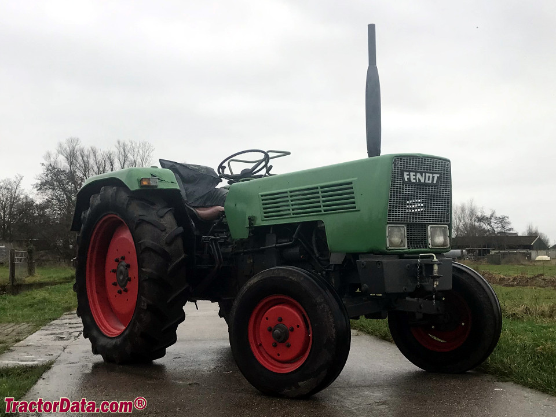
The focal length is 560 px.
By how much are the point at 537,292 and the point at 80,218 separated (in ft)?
35.7

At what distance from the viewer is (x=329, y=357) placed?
3.62 m

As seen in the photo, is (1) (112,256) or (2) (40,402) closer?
(2) (40,402)

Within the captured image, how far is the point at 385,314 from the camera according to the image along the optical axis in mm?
4332

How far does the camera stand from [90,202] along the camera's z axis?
564cm

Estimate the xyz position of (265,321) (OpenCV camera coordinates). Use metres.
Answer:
(-0.09, 0.82, 4.06)

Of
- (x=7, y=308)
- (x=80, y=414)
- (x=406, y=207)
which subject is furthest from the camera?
(x=7, y=308)

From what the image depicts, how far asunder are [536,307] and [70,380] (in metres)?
6.65

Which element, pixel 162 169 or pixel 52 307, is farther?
pixel 52 307

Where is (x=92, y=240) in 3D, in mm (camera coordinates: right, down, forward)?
(-1892, 322, 5703)

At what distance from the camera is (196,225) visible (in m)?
5.71

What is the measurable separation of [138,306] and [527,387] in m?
3.07

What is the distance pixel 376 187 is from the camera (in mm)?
4141

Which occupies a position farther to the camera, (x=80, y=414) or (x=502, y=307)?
(x=502, y=307)

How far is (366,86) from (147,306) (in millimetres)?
2602

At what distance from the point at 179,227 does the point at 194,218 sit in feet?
2.66

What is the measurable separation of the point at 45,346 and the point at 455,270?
431 centimetres

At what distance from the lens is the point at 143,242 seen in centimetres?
470

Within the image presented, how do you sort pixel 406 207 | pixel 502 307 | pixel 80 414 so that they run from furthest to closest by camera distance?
1. pixel 502 307
2. pixel 406 207
3. pixel 80 414

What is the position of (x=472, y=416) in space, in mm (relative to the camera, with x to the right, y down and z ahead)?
(1162, 1245, 3346)

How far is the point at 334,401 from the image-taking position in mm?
3742

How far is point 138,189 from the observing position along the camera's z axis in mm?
5039

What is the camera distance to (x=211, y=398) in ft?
12.7
